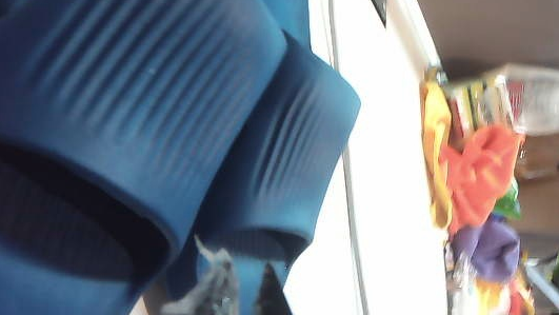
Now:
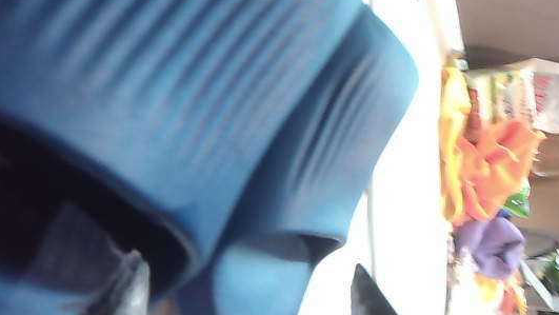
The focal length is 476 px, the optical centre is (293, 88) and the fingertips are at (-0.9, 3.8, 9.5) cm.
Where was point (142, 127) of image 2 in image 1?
[124, 149]
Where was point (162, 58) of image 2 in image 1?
[135, 102]
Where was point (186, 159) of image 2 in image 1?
[158, 170]
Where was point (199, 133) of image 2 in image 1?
[166, 151]
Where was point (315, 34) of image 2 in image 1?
[247, 72]
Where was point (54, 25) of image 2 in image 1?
[63, 90]
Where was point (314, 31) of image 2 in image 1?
[246, 70]
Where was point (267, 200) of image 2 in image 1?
[235, 204]
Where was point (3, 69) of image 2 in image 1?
[34, 119]
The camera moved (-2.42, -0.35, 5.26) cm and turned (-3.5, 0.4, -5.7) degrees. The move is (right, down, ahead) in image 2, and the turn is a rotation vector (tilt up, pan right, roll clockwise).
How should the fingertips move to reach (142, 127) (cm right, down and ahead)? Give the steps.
In image 1: (124, 149)
Lens distortion: small, but the parallax is too slight for a reliable depth
Depth: about 10.0 cm
Right of the camera = (x - centre x) * depth / focal length = (142 - 293) * 10.0 / 476 = -3.2 cm
Down from the camera = (y - centre y) * depth / focal length = (127 - 88) * 10.0 / 476 = 0.8 cm
From the fingertips = (right, down, depth) - fingertips = (-3.2, 0.8, 10.0) - (-0.9, 3.8, 9.5) = (-2.3, -3.0, 0.5) cm
Between the fingers? no
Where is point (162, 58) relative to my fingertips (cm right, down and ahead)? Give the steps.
In image 1: (135, 102)
Lens distortion: small
Corrected for the turn = (135, 102) rotated by (3.5, -0.4, 5.7) degrees = (132, 57)
Parallax in x = 132 - 162 = -30 px
Pixels from centre = 132 - 293 = -161 px
Depth = (focal length * move right - pixels from centre * move ahead) / parallax = (476 * (-2.42) - (-161) * 5.26) / (-30) = (-1151.92 - (-846.86)) / (-30) = -305.06 / (-30) = 10.2 cm
Right of the camera = (x - centre x) * depth / focal length = (162 - 293) * 10.2 / 476 = -2.8 cm
Down from the camera = (y - centre y) * depth / focal length = (58 - 88) * 10.2 / 476 = -0.6 cm
From the fingertips = (right, down, depth) - fingertips = (-2.8, -0.6, 10.2) - (-0.9, 3.8, 9.5) = (-1.9, -4.4, 0.7) cm
Between the fingers? no
